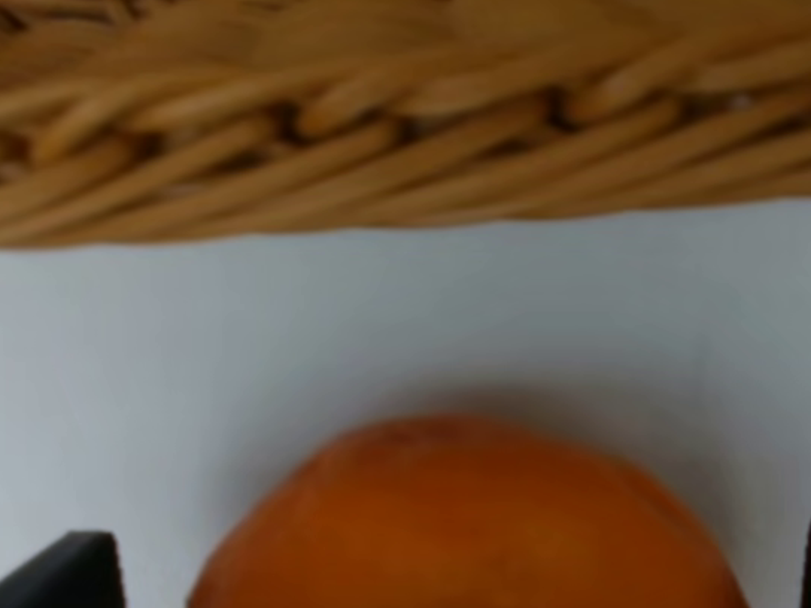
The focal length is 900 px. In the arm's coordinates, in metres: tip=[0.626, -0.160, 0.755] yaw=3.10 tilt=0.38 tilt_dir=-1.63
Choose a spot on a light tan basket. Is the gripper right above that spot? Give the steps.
Light tan basket: pixel (131, 111)
Where the gripper would land: (465, 572)
Gap right in the image ≈ -0.033 m
Gap up in the image ≈ 0.054 m
Image right, in the arm's axes = (cos(yaw), sin(yaw)) = (cos(3.10), sin(3.10)) = (-0.999, 0.042)
Image up, in the arm's axes = (-sin(yaw), cos(yaw)) = (-0.042, -0.999)
Move = gap right × image right + gap up × image up = -0.033 × (-0.999, 0.042) + 0.054 × (-0.042, -0.999) = (0.031, -0.055) m
Target = tip + move = (0.626, -0.160) + (0.031, -0.055) = (0.657, -0.215) m
Length of the move = √(0.031² + (-0.055)²) = 0.063 m
Lined up (within 0.02 m)? 0.063 ≥ 0.02, so no
